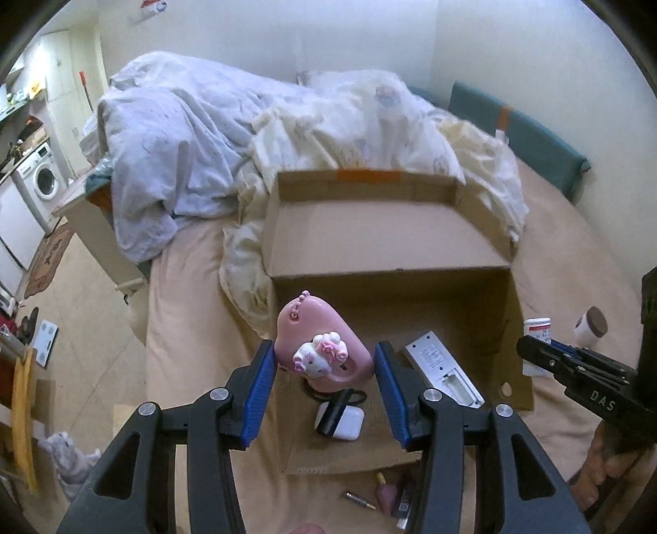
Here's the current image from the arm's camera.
Camera distance of the spot at pixel (107, 303)? Roughly is fine. Answer: It's 34 inches away.
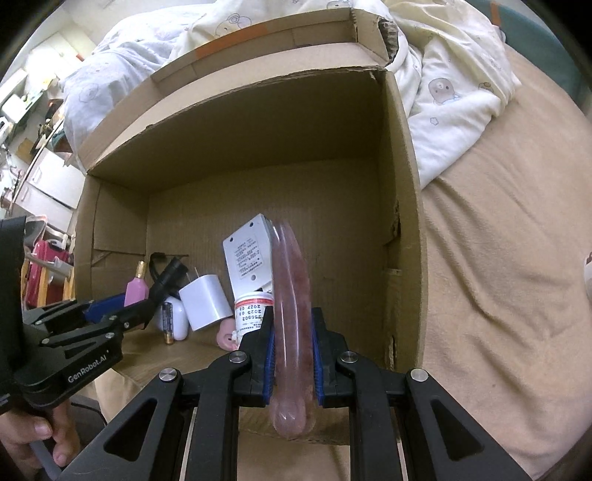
Camera distance of the spot at pixel (376, 105)? Roughly is fine. Answer: It's 4 inches away.
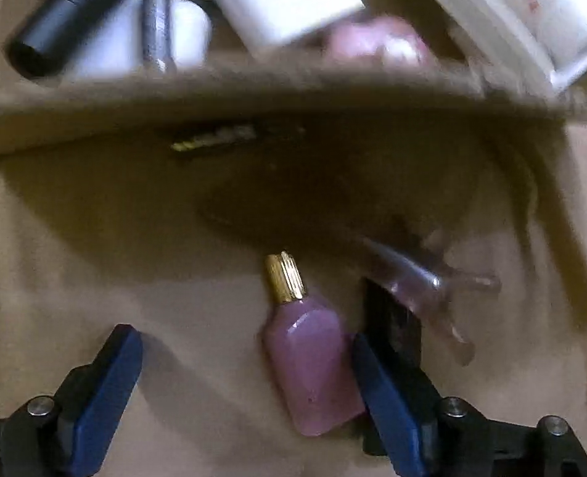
Camera distance of the spot at pixel (20, 302)? Roughly is fine. Answer: It's 4 inches away.
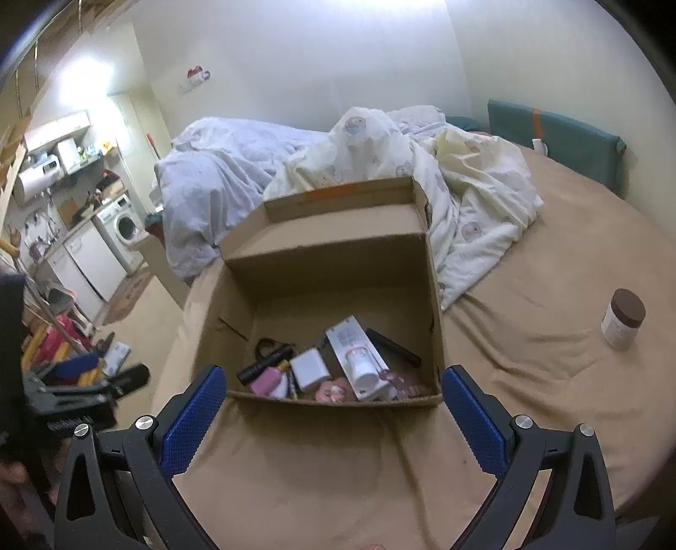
Camera distance of the spot at pixel (498, 206)? Roughly is fine. Answer: It's 16 inches away.
